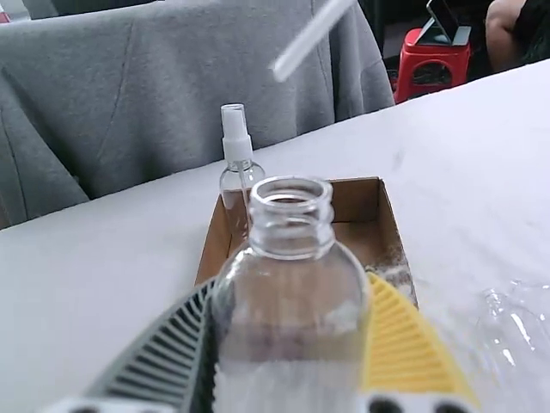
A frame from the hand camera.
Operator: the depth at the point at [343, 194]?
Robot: 38.7cm
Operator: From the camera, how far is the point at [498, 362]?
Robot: 26.8cm
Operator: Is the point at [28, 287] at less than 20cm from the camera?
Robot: no
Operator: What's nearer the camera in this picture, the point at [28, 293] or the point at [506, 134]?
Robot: the point at [28, 293]
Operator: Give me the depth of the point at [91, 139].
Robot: 49.3cm
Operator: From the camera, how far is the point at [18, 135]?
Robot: 46.7cm
